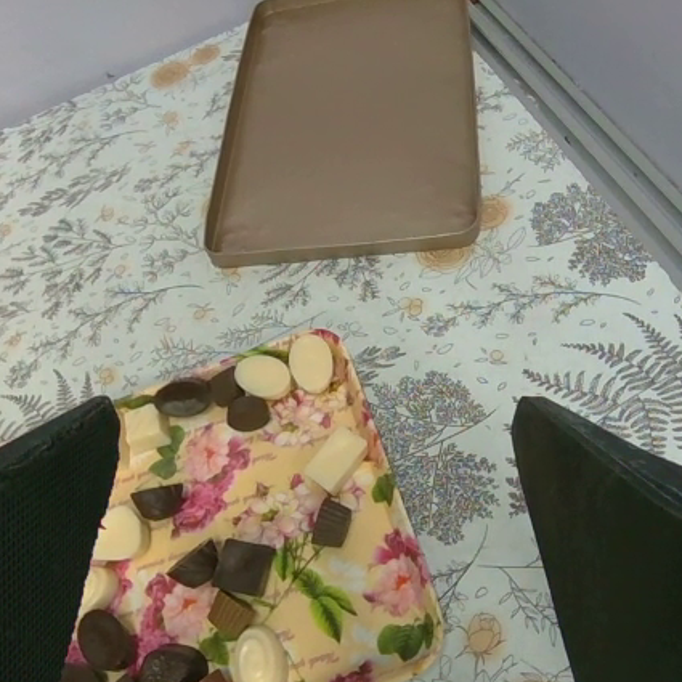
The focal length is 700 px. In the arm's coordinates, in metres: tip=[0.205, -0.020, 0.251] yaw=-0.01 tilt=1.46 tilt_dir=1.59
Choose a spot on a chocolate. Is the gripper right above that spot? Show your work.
Chocolate: pixel (193, 568)
Spot straight below the gripper: (431, 621)
Error right in the image ~ -0.125 m
Error up in the image ~ 0.030 m
Image right, in the arm's axes = (cos(yaw), sin(yaw)) = (cos(-0.01), sin(-0.01)) = (1.000, -0.010)
Image up, in the arm's axes = (-sin(yaw), cos(yaw)) = (0.010, 1.000)
Move = error right * image right + error up * image up = -0.125 * (1.000, -0.010) + 0.030 * (0.010, 1.000) = (-0.125, 0.031) m
New position = tip + move = (0.205, -0.020) + (-0.125, 0.031) = (0.080, 0.011) m
Distance to move = sqrt((-0.125)**2 + 0.031**2) = 0.129 m
Lined up (within 0.02 m)? 0.129 >= 0.02, so no
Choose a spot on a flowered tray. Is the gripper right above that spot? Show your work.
Flowered tray: pixel (350, 608)
Spot straight below the gripper: (431, 621)
Error right in the image ~ -0.043 m
Error up in the image ~ 0.010 m
Image right, in the arm's axes = (cos(yaw), sin(yaw)) = (cos(-0.01), sin(-0.01)) = (1.000, -0.010)
Image up, in the arm's axes = (-sin(yaw), cos(yaw)) = (0.010, 1.000)
Move = error right * image right + error up * image up = -0.043 * (1.000, -0.010) + 0.010 * (0.010, 1.000) = (-0.043, 0.010) m
New position = tip + move = (0.205, -0.020) + (-0.043, 0.010) = (0.162, -0.010) m
Distance to move = sqrt((-0.043)**2 + 0.010**2) = 0.044 m
Lined up (within 0.02 m)? 0.044 >= 0.02, so no
